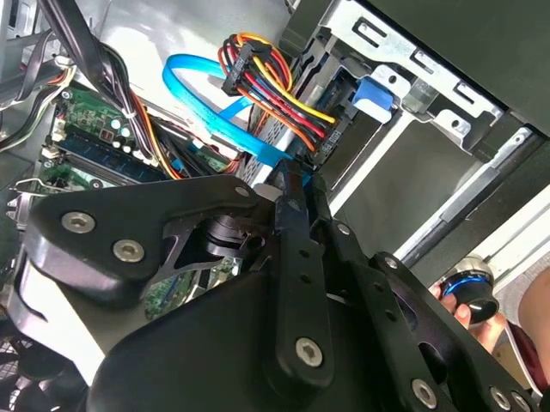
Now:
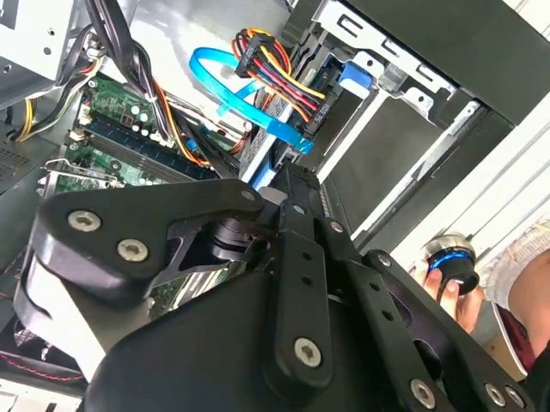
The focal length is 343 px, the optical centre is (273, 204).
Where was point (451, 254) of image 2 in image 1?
[467, 278]
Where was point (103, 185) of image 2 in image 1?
hidden
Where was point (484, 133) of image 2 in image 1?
[536, 167]
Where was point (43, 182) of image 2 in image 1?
[13, 204]
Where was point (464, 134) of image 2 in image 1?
[510, 168]
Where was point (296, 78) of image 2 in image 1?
[298, 95]
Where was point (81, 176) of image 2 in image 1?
hidden
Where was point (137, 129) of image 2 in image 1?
[118, 145]
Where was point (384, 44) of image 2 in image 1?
[414, 56]
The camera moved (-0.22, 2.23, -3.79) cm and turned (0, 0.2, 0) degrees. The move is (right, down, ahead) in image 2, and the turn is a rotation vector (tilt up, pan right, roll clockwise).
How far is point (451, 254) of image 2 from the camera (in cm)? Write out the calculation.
Match in image 1: (467, 278)
Lens distortion: small
Without the rotation = (467, 278) rotated by (0, -0.2, 0) degrees = (465, 278)
Parallax in y = 278 - 254 = 24 px
Pixels from centre = 278 - 204 = 74 px
Depth = (focal length * move down - pixels from centre * move ahead) / parallax = (343 * 2.23 - 74 * (-3.79)) / 24 = (764.89 - (-280.46)) / 24 = 1045.35 / 24 = 43.6 cm
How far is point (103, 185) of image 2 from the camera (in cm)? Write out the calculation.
Match in image 1: hidden, so can't triangulate
Depth: about 36.5 cm
